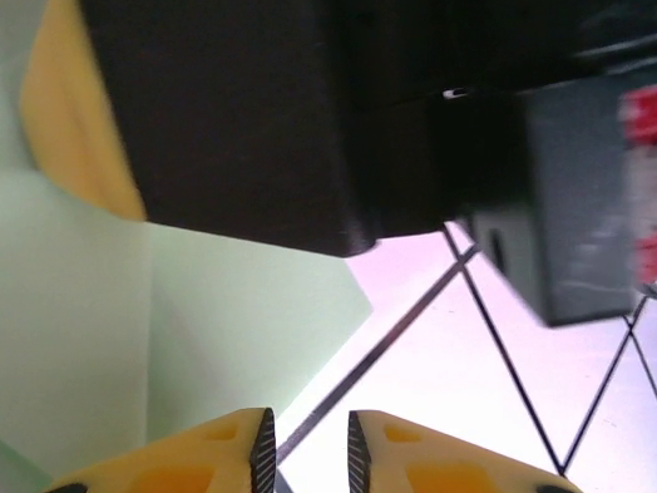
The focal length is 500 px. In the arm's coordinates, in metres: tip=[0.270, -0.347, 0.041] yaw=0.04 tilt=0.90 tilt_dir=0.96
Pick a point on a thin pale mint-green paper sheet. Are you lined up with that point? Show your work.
Thin pale mint-green paper sheet: pixel (29, 311)
Going straight down, the gripper lands at: (228, 416)
Gap right in the image ≈ -0.045 m
Gap up in the image ≈ 0.022 m
Image right, in the arm's axes = (cos(yaw), sin(yaw)) = (cos(0.04), sin(0.04)) = (0.999, 0.040)
Image up, in the arm's axes = (-sin(yaw), cos(yaw)) = (-0.040, 0.999)
Move = gap right * image right + gap up * image up = -0.045 * (0.999, 0.040) + 0.022 * (-0.040, 0.999) = (-0.046, 0.020) m
New position = tip + move = (0.270, -0.347) + (-0.046, 0.020) = (0.224, -0.327) m
Length of the move = sqrt((-0.046)^2 + 0.020^2) = 0.050 m
Lined up (within 0.02 m)? 0.050 >= 0.02, so no
